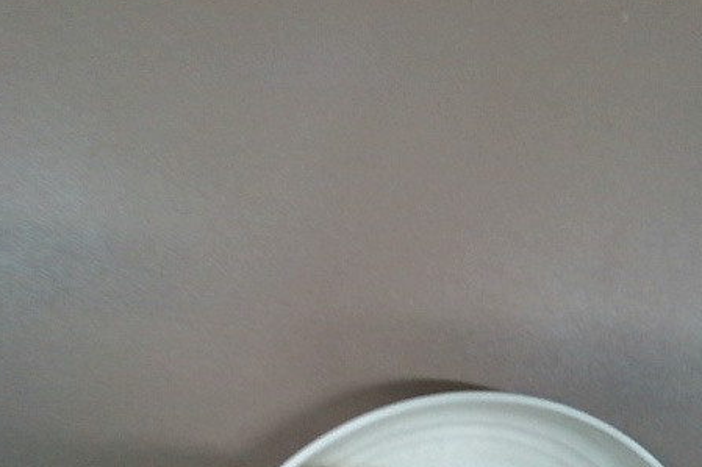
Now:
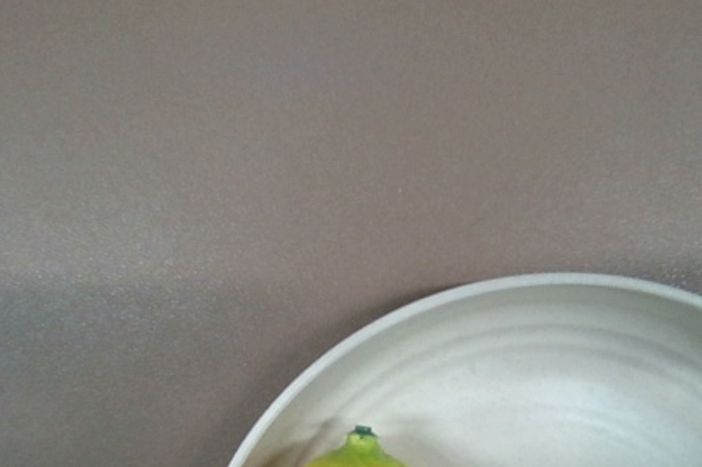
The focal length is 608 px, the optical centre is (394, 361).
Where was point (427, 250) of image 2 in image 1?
[419, 353]
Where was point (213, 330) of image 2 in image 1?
[247, 384]
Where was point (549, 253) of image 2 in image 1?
[503, 370]
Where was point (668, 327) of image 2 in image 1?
[576, 438]
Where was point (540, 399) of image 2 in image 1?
out of view
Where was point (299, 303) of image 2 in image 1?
[318, 375]
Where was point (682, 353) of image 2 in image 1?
[582, 457]
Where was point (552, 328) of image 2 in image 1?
[499, 426]
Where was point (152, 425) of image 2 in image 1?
[183, 449]
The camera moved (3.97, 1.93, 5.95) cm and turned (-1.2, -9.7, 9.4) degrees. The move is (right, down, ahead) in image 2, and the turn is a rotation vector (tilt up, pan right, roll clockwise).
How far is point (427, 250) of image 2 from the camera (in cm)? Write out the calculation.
Same point in image 1: (419, 353)
Lens distortion: small
Corrected for the turn = (419, 353) rotated by (1.2, 9.7, -9.4) degrees = (521, 327)
Parallax in x = 521 − 427 = 94 px
Pixels from centre = 521 − 394 = 127 px
Depth = (focal length × move right − pixels from centre × move ahead) ÷ parallax = (608 × 3.97 − 127 × 5.95) ÷ 94 = (2413.76 − 755.65) ÷ 94 = 1658.11 ÷ 94 = 17.6 cm
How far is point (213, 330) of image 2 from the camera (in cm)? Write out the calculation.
Same point in image 1: (247, 384)
Lens distortion: small
Corrected for the turn = (247, 384) rotated by (1.2, 9.7, -9.4) degrees = (357, 386)
Parallax in x = 357 − 213 = 144 px
Pixels from centre = 357 − 394 = -37 px
Depth = (focal length × move right − pixels from centre × move ahead) ÷ parallax = (608 × 3.97 − (-37) × 5.95) ÷ 144 = (2413.76 − (-220.15)) ÷ 144 = 2633.91 ÷ 144 = 18.3 cm
